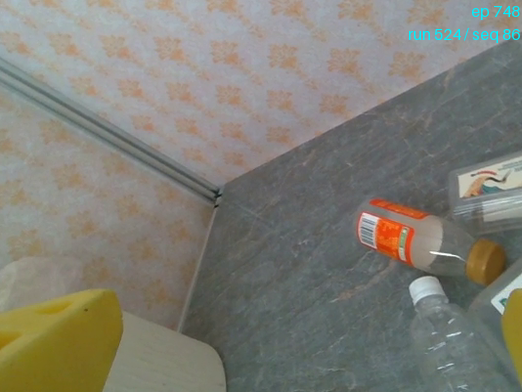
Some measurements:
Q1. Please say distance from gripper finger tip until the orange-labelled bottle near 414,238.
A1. About 30.6 centimetres straight-line.

